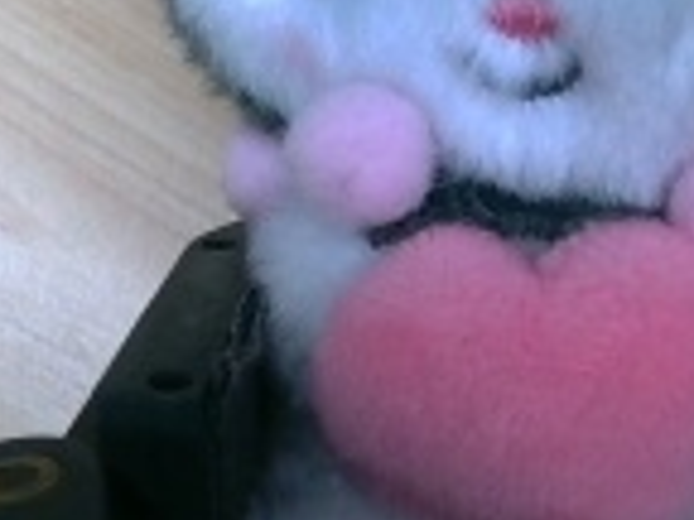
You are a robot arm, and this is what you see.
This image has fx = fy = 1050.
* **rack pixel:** Not in frame
* **camera range to pixel [40, 377]:** 16.7 centimeters
* **small plush toy (x, y):** [556, 166]
